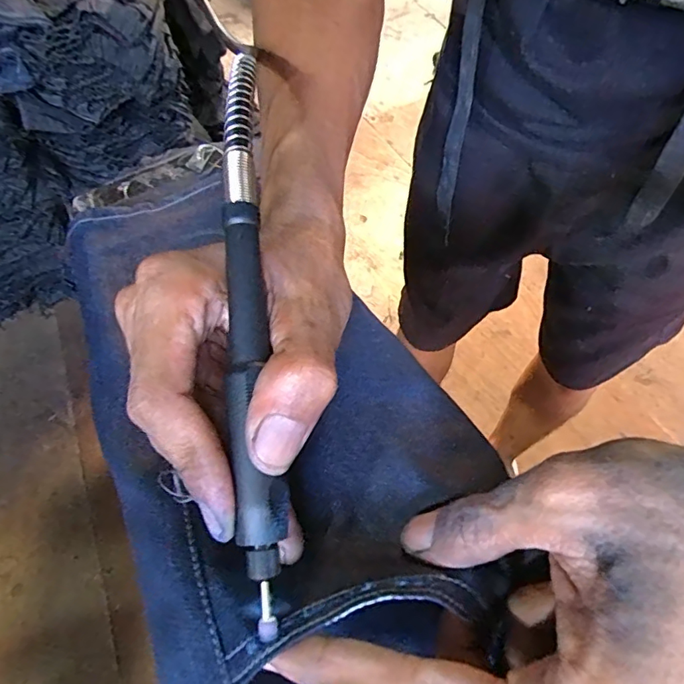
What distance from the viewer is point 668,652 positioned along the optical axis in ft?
0.384

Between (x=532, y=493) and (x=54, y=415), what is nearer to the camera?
(x=532, y=493)

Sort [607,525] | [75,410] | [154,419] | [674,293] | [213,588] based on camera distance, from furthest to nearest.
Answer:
[75,410] > [674,293] > [213,588] > [154,419] > [607,525]

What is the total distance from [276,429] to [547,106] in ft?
1.272

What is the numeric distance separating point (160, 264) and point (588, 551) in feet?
0.526

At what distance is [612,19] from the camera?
0.339 meters

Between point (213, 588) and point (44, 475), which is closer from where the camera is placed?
point (213, 588)

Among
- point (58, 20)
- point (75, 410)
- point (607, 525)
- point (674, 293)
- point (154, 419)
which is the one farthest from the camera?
point (75, 410)

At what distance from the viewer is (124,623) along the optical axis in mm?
993

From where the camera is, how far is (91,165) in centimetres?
128.6

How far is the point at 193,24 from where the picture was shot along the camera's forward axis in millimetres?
1614

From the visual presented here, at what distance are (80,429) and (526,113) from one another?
1.231m

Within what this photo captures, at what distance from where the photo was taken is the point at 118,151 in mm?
1344

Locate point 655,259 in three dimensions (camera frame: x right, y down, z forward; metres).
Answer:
(0.307, -0.081, 0.489)

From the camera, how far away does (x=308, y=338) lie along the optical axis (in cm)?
16.9

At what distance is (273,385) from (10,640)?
1225 millimetres

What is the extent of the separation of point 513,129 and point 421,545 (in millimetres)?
407

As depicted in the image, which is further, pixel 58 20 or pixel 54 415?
pixel 54 415

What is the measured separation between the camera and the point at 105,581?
3.471ft

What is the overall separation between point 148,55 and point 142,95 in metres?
0.111

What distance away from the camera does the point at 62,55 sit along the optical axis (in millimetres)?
1119

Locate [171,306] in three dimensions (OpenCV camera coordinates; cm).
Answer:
(-5.7, -1.2, 16.8)

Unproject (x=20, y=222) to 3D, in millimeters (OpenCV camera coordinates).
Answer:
(-868, -323, 1350)
